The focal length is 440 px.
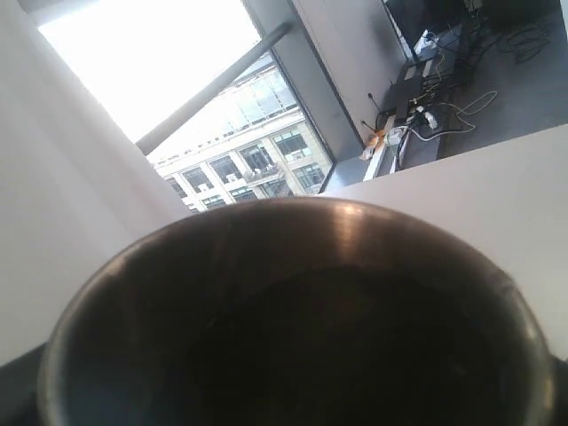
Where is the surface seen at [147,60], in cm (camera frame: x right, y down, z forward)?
(-45.9, -44.9, 149.0)

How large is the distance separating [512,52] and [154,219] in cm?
276.0

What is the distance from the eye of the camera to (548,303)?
0.345 meters

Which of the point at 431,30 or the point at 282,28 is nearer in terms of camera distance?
the point at 282,28

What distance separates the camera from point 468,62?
2.861 meters

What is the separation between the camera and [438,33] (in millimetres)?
3198

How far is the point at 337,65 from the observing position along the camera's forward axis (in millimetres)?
2355

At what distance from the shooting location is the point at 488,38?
10.202ft

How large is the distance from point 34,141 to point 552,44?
280.7cm

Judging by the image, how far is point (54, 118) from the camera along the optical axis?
0.614 m

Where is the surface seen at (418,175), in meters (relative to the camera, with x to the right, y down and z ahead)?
(0.187, -0.025, 0.606)

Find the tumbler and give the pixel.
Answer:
[293,328]

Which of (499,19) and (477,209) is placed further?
(499,19)

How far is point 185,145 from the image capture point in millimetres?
2483

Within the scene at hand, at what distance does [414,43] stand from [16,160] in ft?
10.272

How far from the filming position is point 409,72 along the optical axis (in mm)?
3104

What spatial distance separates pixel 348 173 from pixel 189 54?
99.6 cm

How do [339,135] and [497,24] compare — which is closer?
[339,135]
